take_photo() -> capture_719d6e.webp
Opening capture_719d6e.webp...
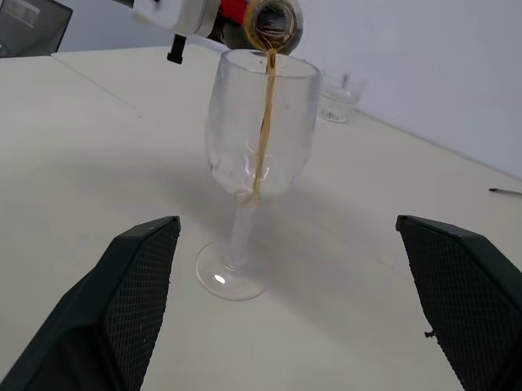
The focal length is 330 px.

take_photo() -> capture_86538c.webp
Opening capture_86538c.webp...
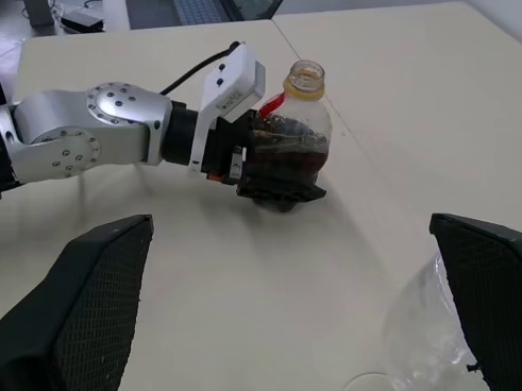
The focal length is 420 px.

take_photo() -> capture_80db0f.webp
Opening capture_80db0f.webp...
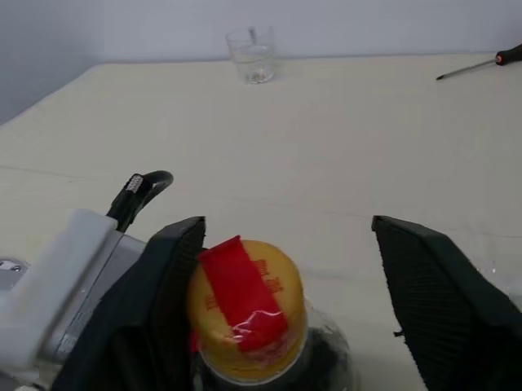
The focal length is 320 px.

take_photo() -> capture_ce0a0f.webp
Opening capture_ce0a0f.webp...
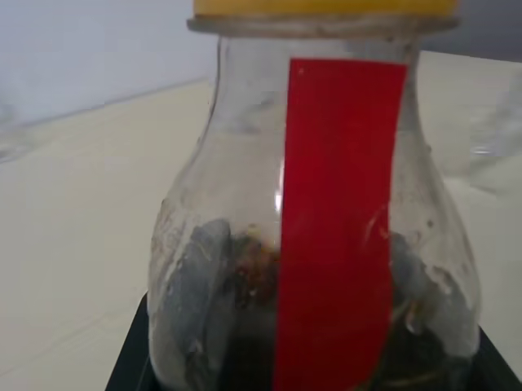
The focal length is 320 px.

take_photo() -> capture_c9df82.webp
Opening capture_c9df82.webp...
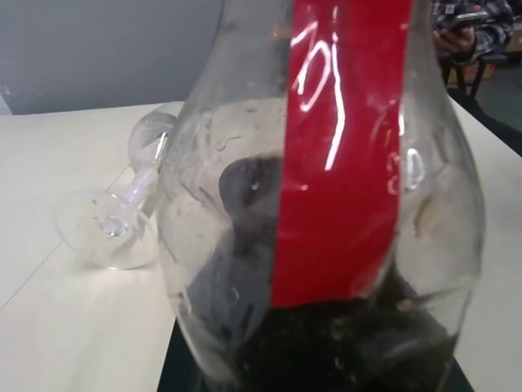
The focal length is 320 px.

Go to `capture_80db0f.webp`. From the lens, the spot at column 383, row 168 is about 0.35 m away.
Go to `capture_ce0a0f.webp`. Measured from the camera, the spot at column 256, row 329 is 0.07 m away.
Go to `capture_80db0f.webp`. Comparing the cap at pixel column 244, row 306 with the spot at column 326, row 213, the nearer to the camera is the cap at pixel column 244, row 306.
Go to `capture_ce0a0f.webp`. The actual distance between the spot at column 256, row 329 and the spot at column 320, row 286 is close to 0.03 m.
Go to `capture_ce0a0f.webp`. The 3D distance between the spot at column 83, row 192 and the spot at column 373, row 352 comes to 0.29 m.
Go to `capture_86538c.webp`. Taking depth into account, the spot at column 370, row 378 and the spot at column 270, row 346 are 0.07 m apart.
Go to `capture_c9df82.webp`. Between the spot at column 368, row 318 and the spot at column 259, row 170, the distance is 0.04 m.
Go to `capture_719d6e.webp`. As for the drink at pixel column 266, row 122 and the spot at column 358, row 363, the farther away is the spot at column 358, row 363.
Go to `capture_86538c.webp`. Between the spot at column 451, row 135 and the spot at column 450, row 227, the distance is 0.46 m.
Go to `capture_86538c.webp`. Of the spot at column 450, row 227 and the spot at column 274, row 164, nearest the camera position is the spot at column 450, row 227.
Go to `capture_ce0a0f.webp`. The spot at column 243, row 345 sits 0.07 m from the camera.
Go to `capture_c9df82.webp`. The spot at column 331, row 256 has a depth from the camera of 0.06 m.
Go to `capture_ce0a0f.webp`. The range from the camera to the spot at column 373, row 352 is 0.08 m.
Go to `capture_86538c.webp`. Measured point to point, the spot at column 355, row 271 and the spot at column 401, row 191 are 0.12 m apart.
